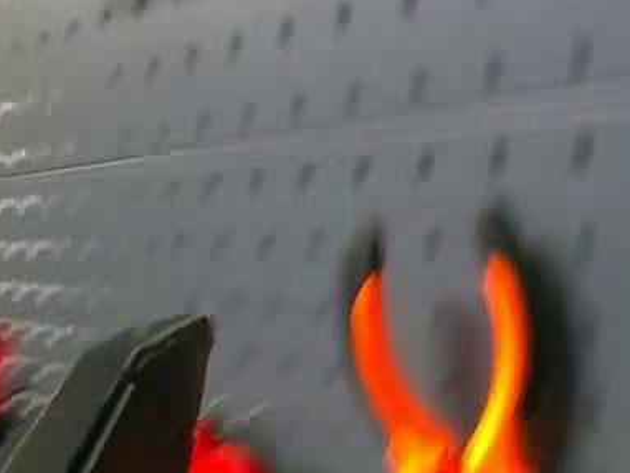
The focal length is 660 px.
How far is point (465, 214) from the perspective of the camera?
193mm

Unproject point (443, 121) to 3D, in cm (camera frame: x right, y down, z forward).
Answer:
(3.8, -3.4, 19.3)

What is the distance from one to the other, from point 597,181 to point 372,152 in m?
0.071

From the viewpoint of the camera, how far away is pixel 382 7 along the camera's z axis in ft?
0.652

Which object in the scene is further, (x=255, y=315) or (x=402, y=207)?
(x=255, y=315)

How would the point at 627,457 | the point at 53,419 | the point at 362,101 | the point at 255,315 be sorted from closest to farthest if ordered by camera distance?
the point at 53,419 → the point at 627,457 → the point at 362,101 → the point at 255,315

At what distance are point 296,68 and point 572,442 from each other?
0.147 meters

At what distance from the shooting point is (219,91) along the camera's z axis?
248mm

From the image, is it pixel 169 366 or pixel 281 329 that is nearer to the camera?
pixel 169 366

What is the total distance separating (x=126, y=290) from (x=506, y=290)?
0.631 ft

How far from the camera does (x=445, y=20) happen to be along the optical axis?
0.614ft

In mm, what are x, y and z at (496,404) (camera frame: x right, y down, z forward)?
(51, 47, 177)

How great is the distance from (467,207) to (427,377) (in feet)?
0.185

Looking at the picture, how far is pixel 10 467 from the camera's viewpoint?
6.4cm

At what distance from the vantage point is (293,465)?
9.95 inches

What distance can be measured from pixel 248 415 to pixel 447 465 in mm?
104

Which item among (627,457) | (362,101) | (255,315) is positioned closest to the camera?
(627,457)

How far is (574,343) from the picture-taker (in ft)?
0.577

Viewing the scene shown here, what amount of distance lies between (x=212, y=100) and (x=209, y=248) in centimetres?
5.8

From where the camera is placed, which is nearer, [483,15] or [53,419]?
[53,419]

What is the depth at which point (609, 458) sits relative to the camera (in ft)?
0.568

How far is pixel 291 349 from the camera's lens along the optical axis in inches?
9.73

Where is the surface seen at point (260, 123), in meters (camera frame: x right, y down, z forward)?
(-0.019, -0.040, 0.238)
